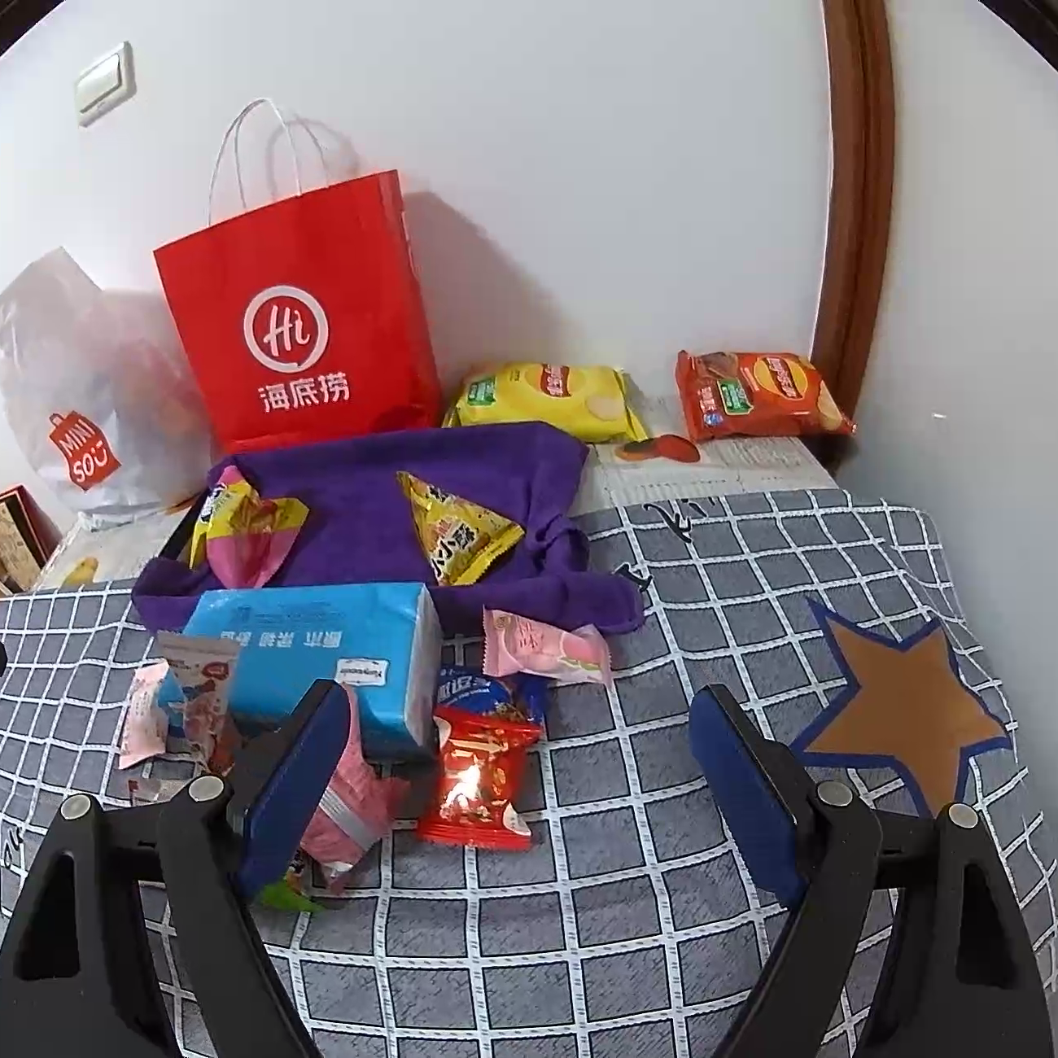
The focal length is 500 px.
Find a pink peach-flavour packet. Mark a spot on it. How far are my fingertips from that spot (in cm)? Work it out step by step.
Where the fingertips would meet: pixel (522, 691), depth ≈ 12.9 cm
Pink peach-flavour packet: pixel (519, 644), depth ≈ 25.9 cm
Forward = object depth - fingertip depth = 25.9 - 12.9 = 13.0 cm
Right of the fingertips ≈ 0.0 cm
Down from the fingertips ≈ 1.1 cm
Straight-line distance = √(forward² + right² + down²) = √(13.0² + 0.0² + 1.1²) = 13.0 cm
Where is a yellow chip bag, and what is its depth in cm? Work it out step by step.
Location: (583, 402)
Opposite edges: (460, 396), (630, 407)
Size in pixels = √((630 - 460)² + (407 - 396)²) = 170 px
Physical size ≈ 16.3 cm
Distance from the camera = focal length × physical size / size in pixels = 500 × 16.3 / 170 = 47.9 cm
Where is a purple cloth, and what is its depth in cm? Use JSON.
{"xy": [519, 468], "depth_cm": 42.9}
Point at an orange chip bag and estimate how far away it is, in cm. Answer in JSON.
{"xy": [763, 395], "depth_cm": 45.8}
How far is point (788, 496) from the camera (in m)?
0.38
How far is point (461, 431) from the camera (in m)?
0.44
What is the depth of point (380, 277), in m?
0.35
